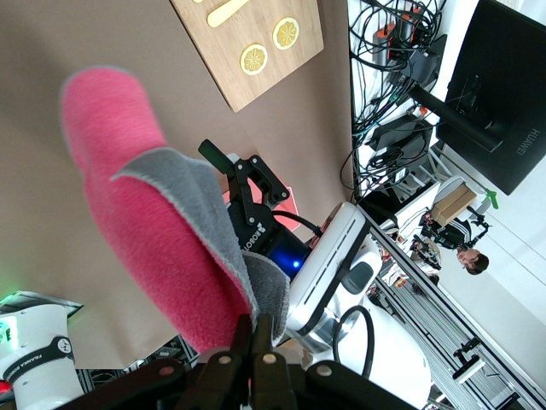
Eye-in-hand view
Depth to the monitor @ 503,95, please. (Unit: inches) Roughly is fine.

34 in

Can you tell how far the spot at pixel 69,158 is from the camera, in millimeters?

584 mm

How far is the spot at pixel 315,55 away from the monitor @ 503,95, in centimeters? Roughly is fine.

53 cm

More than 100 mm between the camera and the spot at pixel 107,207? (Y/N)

Y

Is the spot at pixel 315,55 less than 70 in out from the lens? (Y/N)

Y

